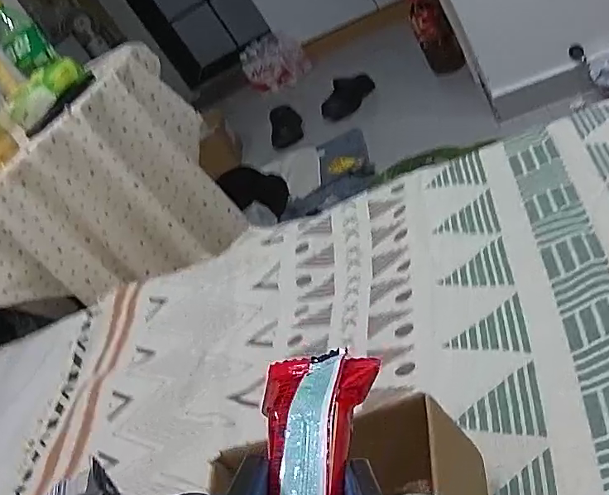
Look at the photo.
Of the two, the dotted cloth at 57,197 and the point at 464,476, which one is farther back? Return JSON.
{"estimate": "dotted cloth at 57,197"}

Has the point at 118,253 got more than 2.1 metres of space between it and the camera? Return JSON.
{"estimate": false}

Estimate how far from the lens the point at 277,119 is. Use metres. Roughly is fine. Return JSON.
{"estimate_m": 2.2}

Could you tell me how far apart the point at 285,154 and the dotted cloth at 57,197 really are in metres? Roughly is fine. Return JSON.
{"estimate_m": 1.3}

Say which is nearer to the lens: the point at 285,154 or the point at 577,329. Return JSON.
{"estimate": "point at 577,329"}

